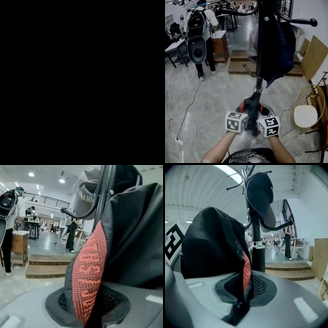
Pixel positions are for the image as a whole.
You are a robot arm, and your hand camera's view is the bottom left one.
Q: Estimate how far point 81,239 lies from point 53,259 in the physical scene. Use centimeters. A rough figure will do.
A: around 110 cm
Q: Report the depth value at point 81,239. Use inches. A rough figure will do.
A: around 88 in
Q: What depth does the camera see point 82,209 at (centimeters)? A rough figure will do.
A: around 24 cm
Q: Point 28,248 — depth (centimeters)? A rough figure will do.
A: around 177 cm
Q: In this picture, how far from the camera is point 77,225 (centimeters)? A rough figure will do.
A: around 215 cm
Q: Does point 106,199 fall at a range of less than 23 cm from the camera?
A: yes
